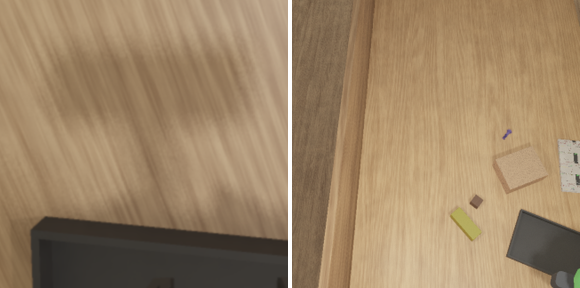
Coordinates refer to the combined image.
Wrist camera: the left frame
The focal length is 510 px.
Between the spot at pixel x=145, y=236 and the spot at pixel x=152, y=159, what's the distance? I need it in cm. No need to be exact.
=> Around 4 cm.
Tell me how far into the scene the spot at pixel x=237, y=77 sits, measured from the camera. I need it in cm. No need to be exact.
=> About 25 cm.
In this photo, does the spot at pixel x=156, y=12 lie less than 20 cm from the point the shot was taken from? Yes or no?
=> no
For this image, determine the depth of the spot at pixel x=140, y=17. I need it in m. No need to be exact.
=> Close to 0.26 m.
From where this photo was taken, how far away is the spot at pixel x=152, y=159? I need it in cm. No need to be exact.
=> The spot at pixel x=152, y=159 sits about 27 cm away.
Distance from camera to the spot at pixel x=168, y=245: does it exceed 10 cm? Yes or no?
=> yes
